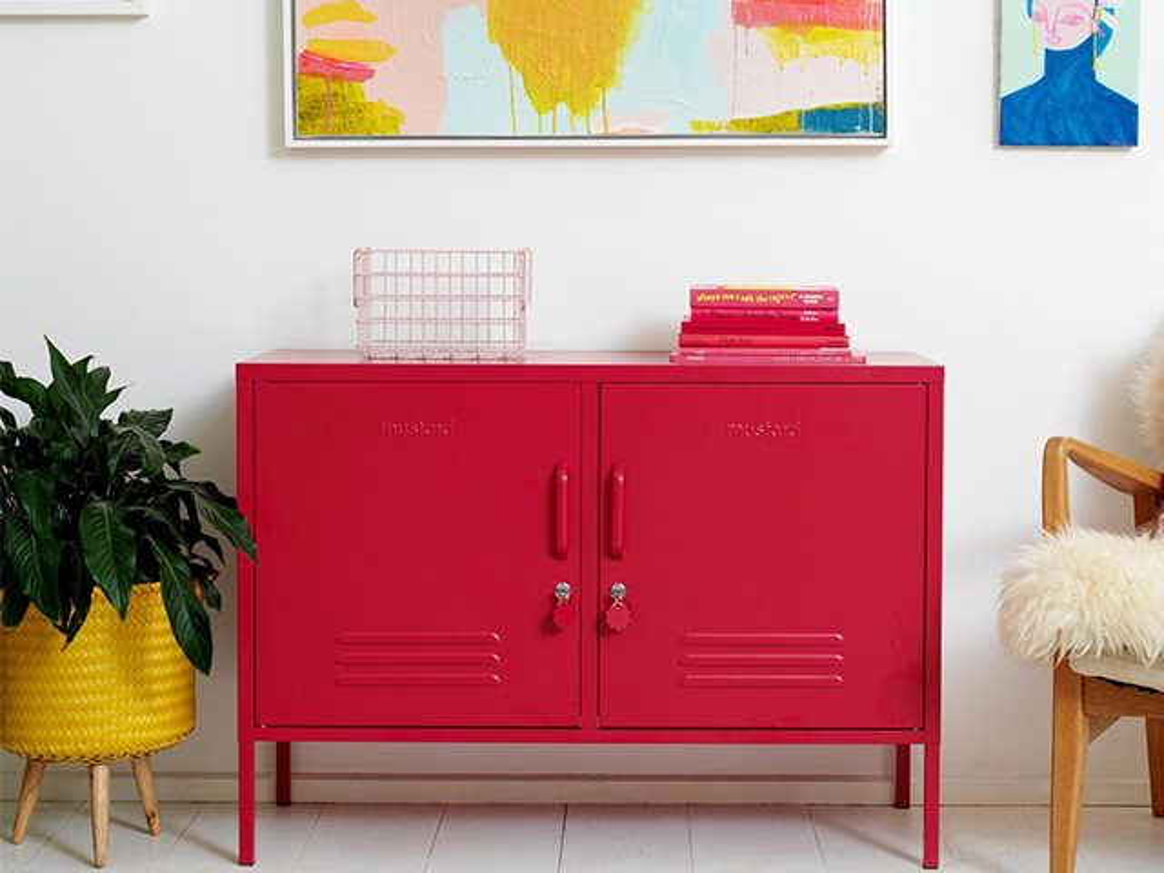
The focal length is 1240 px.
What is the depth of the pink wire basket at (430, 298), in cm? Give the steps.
Edges: (353, 304), (530, 304)
True span ≈ 33.3 cm
Span in the image = 530 − 353 = 177 px
Depth = focal length × true span / span in the image = 1240 × 33.3 / 177 = 233.3 cm
